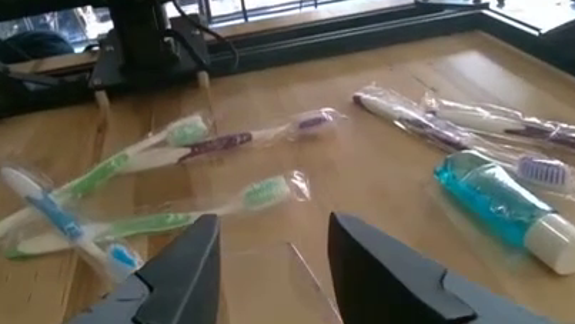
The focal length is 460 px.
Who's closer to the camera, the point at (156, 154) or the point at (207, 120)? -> The point at (156, 154)
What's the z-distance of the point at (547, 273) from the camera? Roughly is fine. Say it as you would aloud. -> Twenty-four centimetres
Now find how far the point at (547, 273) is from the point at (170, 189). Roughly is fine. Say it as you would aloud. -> Twenty-three centimetres
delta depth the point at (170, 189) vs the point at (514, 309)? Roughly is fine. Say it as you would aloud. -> Twenty-six centimetres
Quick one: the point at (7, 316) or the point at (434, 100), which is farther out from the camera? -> The point at (434, 100)
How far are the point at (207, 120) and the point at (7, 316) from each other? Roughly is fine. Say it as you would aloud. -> Twenty-two centimetres
